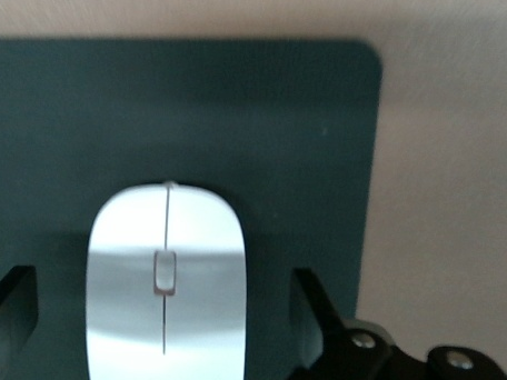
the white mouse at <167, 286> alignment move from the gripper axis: Right 0.2 centimeters, up 0.6 centimeters
